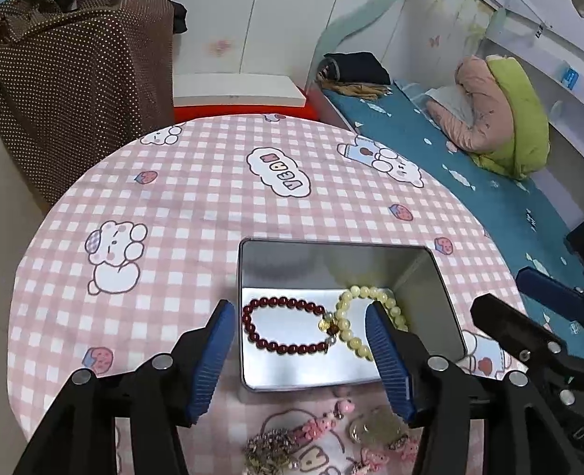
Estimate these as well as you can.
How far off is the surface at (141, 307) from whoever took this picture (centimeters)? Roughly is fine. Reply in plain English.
The surface at (141, 307) sits 20 cm from the camera.
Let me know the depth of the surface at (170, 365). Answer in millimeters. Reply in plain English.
Relative to the camera, the surface at (170, 365) sits at a depth of 74 mm.
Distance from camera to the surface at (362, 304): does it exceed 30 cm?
No.
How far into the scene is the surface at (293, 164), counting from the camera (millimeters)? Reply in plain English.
The distance between the lens and the surface at (293, 164) is 350 mm.
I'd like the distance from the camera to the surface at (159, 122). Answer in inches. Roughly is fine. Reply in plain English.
In this image, the depth of the surface at (159, 122) is roughly 33 in.
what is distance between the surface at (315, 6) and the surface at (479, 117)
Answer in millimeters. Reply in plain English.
Going straight from the surface at (315, 6) to the surface at (479, 117) covers 964 mm.
